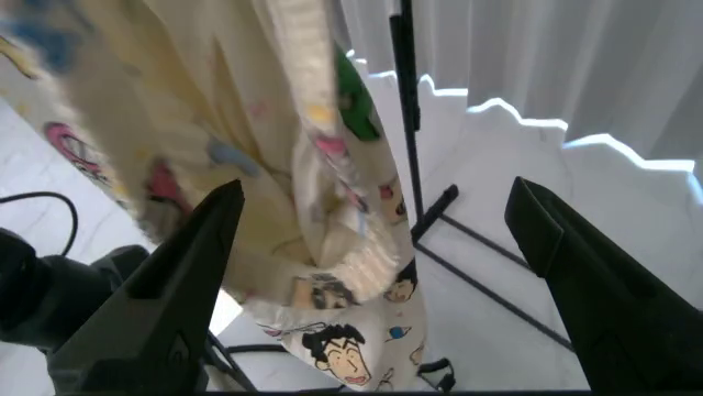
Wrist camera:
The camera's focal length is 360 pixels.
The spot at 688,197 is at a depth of 106.4 cm.
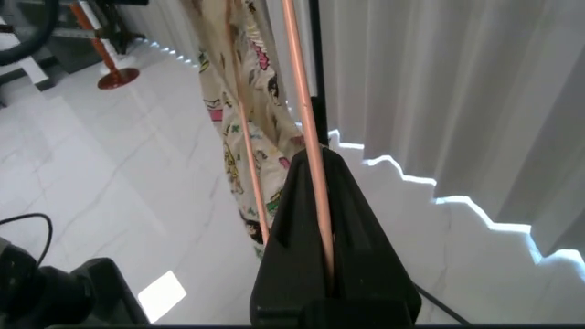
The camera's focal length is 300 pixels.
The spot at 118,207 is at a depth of 162.6 cm.
